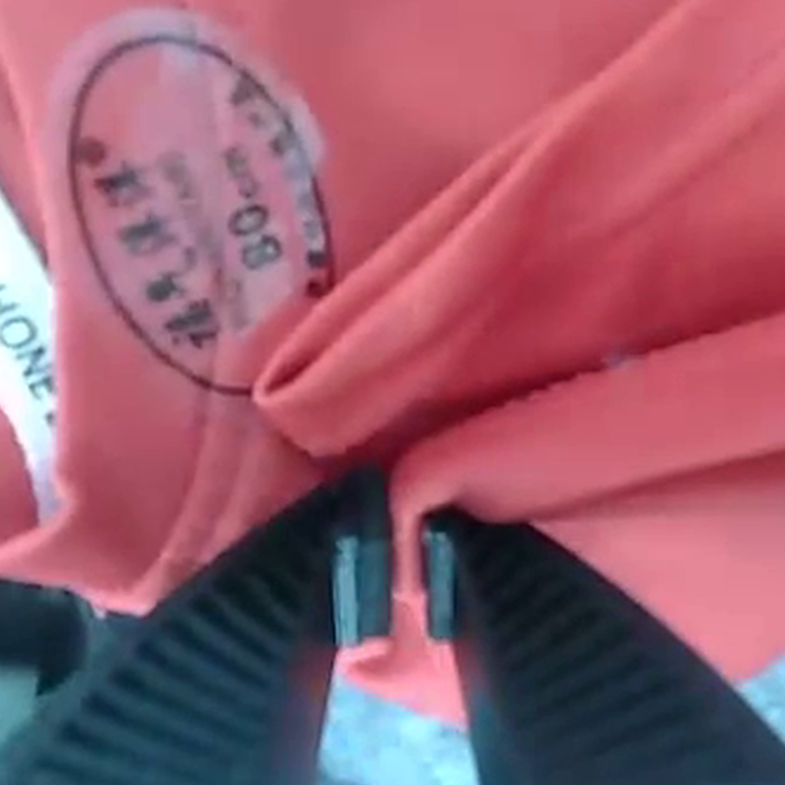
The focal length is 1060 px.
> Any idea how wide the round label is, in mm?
approx. 28 millimeters
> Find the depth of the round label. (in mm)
approx. 95 millimeters
